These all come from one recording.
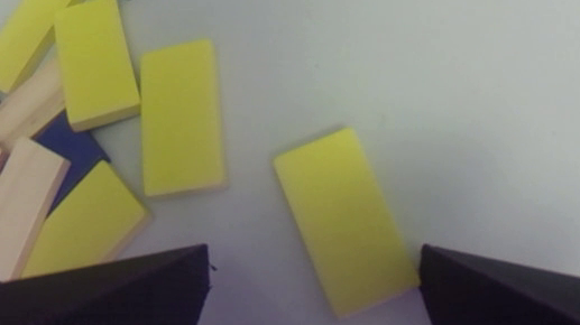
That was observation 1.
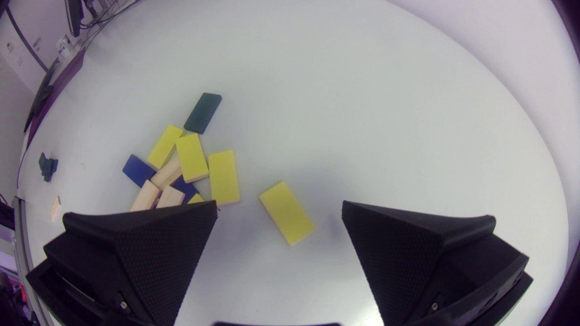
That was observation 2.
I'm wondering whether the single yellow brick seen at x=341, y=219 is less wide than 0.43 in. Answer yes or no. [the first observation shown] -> No
